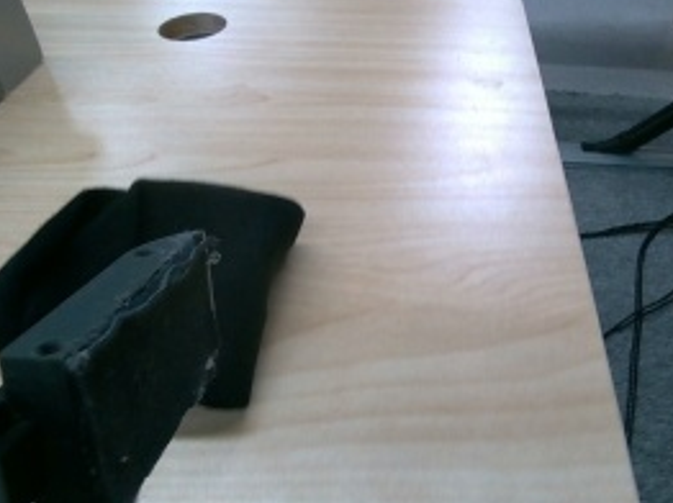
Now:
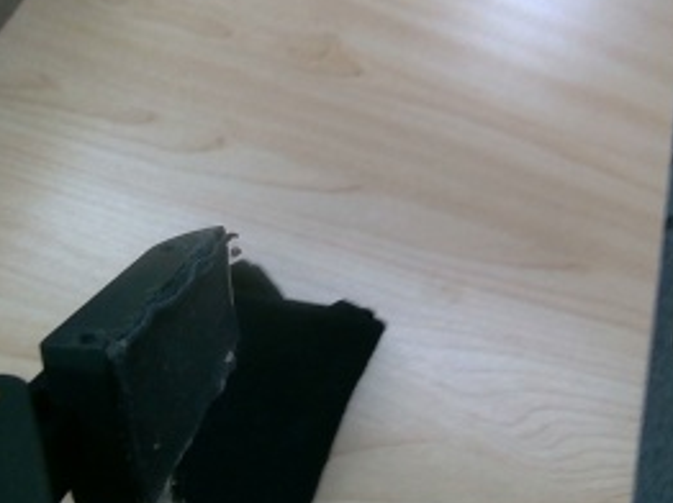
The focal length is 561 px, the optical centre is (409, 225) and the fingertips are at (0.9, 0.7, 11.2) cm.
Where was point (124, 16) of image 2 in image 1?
[70, 106]
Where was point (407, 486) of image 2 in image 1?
[358, 349]
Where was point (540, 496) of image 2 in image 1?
[501, 332]
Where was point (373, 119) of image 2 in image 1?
[282, 120]
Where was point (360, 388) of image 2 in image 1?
[298, 284]
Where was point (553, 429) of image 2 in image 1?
[498, 279]
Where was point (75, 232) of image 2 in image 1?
[22, 233]
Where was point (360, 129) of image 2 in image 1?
[272, 127]
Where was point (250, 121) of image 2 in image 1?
[177, 141]
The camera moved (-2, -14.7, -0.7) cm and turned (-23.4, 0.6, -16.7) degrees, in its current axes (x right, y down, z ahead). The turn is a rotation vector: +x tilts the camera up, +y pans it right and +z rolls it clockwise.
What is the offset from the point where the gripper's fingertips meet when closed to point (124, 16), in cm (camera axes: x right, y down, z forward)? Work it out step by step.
Same point in image 1: (70, 106)
Lens distortion: small
With the camera's turn undone = (70, 106) rotated by (23.4, -0.6, 16.7) degrees = (76, -302)
Disparity in y = -302 − 16 = -318 px
Pixels from centre = -302 − 225 = -527 px
Depth = (focal length × move down − pixels from centre × move ahead) ÷ disparity = (561 × (-14.7) − (-527) × (-0.7)) ÷ (-318) = (-8246.7 − 368.9) ÷ (-318) = -8615.6 ÷ (-318) = 27.1 cm
Right of the camera ≈ -13.9 cm
Down from the camera ≈ -10.2 cm
Offset = (right, down, depth) − fingertips = (-13.9, -10.2, 27.1) − (0.9, 0.7, 11.2) = (-14.8, -10.9, 15.9) cm
Between the fingers? no
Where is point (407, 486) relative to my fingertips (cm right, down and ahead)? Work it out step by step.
Same point in image 1: (358, 349)
Lens distortion: small
With the camera's turn undone = (358, 349) rotated by (23.4, -0.6, 16.7) degrees = (352, 99)
Disparity in y = 99 − 486 = -387 px
Pixels from centre = 99 − 225 = -126 px
Depth = (focal length × move down − pixels from centre × move ahead) ÷ disparity = (561 × (-14.7) − (-126) × (-0.7)) ÷ (-387) = (-8246.7 − 88.2) ÷ (-387) = -8334.9 ÷ (-387) = 21.5 cm
Right of the camera = (x − centre x) × depth ÷ focal length = (407 − 409) × 21.5 ÷ 561 = -0.1 cm
Down from the camera = (y − centre y) × depth ÷ focal length = (486 − 225) × 21.5 ÷ 561 = 10.0 cm
Offset = (right, down, depth) − fingertips = (-0.1, 10.0, 21.5) − (0.9, 0.7, 11.2) = (-1.0, 9.3, 10.3) cm
Between the fingers? no
